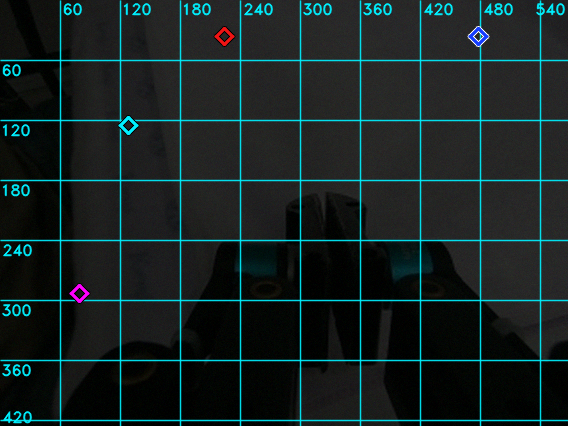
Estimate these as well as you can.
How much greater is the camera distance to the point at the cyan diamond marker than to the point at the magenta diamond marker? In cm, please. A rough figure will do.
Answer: 6cm
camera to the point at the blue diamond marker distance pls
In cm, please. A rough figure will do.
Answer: 26cm
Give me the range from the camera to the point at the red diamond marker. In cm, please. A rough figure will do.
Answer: 27cm
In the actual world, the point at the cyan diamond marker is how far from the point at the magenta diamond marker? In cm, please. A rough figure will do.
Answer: 10cm
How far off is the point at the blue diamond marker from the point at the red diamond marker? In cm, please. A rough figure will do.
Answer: 17cm
